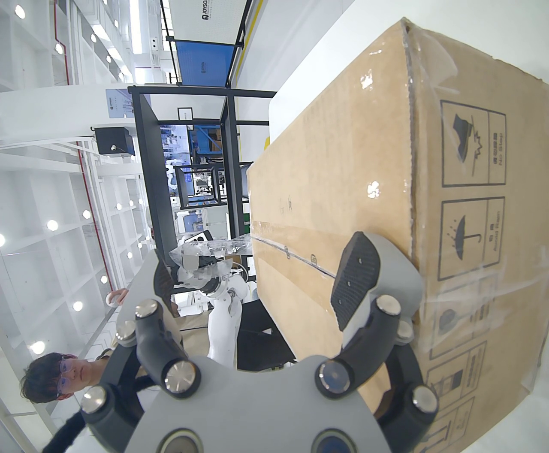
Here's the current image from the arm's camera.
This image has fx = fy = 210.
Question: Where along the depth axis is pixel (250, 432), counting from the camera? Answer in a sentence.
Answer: It's about 0.05m away.

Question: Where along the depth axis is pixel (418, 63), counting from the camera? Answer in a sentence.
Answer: It's about 0.07m away.

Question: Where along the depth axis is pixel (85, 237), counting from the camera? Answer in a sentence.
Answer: It's about 4.10m away.

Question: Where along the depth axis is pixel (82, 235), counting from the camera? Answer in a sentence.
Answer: It's about 4.03m away.

